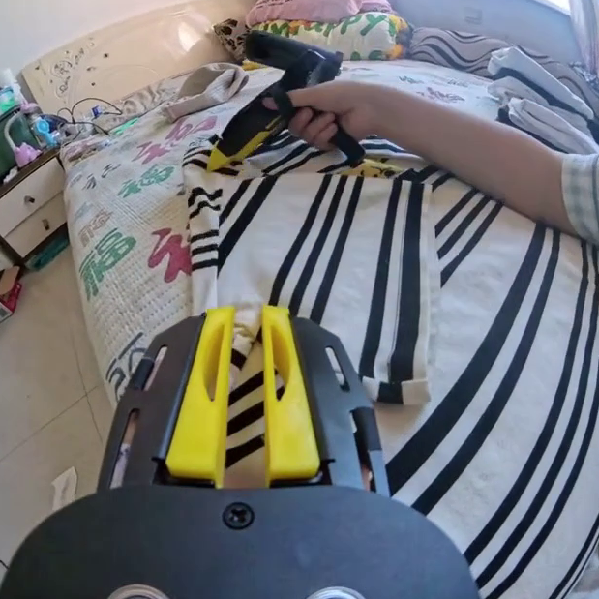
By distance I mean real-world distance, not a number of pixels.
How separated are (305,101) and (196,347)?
0.269 metres

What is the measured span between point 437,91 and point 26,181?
166.6 cm

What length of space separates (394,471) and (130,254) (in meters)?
0.300

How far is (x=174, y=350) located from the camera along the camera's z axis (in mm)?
87

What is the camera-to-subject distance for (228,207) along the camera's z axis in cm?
25.6

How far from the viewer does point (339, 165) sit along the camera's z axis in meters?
0.300

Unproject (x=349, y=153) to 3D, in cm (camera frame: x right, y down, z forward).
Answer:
(6.2, -16.3, 28.2)

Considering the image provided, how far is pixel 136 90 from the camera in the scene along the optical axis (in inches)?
48.15

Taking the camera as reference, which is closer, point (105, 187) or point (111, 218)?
point (111, 218)

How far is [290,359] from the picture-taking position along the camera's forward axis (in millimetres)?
92

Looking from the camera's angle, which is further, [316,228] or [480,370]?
[316,228]

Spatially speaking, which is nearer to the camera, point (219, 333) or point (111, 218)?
point (219, 333)

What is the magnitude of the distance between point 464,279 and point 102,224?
44.2 centimetres

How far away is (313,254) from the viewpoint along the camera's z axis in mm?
213

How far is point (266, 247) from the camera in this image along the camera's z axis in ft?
0.723

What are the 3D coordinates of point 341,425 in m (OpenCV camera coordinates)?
(0.013, 0.035, 0.073)

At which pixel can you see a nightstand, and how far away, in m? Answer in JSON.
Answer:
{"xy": [24, 201], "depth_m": 0.811}

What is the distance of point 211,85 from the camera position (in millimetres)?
570
